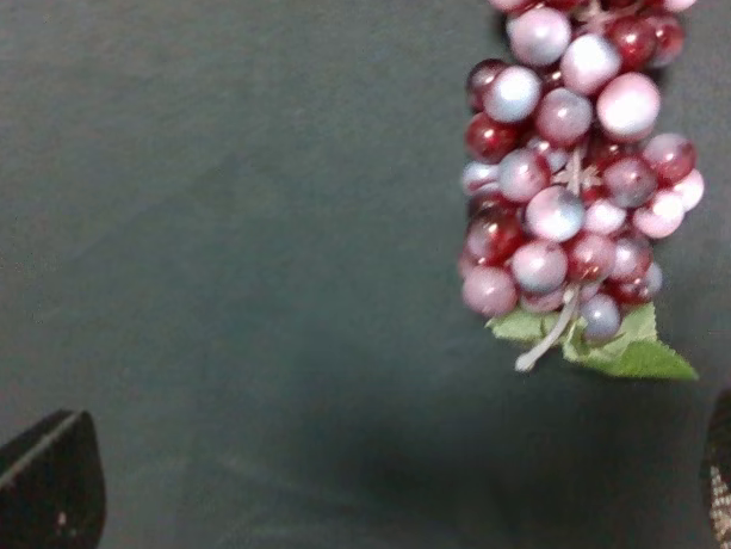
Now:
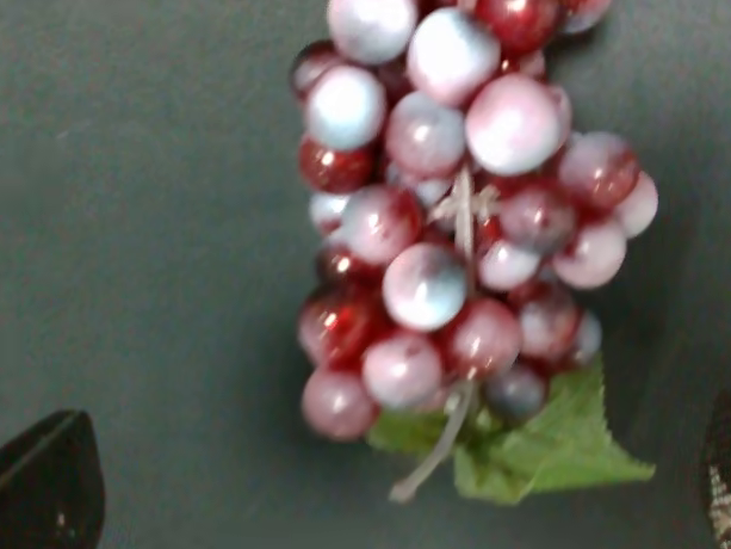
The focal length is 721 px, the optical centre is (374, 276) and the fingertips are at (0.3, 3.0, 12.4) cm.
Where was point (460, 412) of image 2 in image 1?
[570, 309]
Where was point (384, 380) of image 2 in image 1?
[528, 269]
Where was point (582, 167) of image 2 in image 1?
[659, 152]
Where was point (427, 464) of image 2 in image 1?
[545, 343]
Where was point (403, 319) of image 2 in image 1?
[543, 231]
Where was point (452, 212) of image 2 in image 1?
[566, 180]
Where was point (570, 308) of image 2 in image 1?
[647, 247]
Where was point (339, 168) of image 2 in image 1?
[496, 139]
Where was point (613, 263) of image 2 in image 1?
[675, 221]
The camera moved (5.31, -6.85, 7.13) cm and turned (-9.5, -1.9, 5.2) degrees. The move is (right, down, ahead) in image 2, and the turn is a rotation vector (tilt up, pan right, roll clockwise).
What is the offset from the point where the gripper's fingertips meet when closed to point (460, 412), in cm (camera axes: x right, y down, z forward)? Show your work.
In image 1: (570, 309)
Lens distortion: small
With the camera's turn undone = (570, 309) rotated by (9.5, 1.9, -5.2) degrees = (594, 169)
Parallax in y = 169 - 412 = -243 px
Pixels from centre = 169 - 276 = -107 px
Depth = (focal length × move down - pixels from centre × move ahead) / parallax = (721 × (-6.85) - (-107) × 7.13) / (-243) = (-4938.85 - (-762.91)) / (-243) = -4175.94 / (-243) = 17.2 cm
Right of the camera = (x - centre x) × depth / focal length = (460 - 374) × 17.2 / 721 = 2.1 cm
Down from the camera = (y - centre y) × depth / focal length = (412 - 276) × 17.2 / 721 = 3.2 cm
Offset = (right, down, depth) - fingertips = (2.1, 3.2, 17.2) - (0.3, 3.0, 12.4) = (1.8, 0.2, 4.8) cm
Between the fingers? no
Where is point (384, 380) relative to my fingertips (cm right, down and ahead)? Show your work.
In image 1: (528, 269)
Lens distortion: small
With the camera's turn undone = (528, 269) rotated by (9.5, 1.9, -5.2) degrees = (549, 132)
Parallax in y = 132 - 380 = -248 px
Pixels from centre = 132 - 276 = -144 px
Depth = (focal length × move down - pixels from centre × move ahead) / parallax = (721 × (-6.85) - (-144) × 7.13) / (-248) = (-4938.85 - (-1026.72)) / (-248) = -3912.13 / (-248) = 15.8 cm
Right of the camera = (x - centre x) × depth / focal length = (384 - 374) × 15.8 / 721 = 0.2 cm
Down from the camera = (y - centre y) × depth / focal length = (380 - 276) × 15.8 / 721 = 2.3 cm
Offset = (right, down, depth) - fingertips = (0.2, 2.3, 15.8) - (0.3, 3.0, 12.4) = (-0.1, -0.7, 3.4) cm
Between the fingers? no
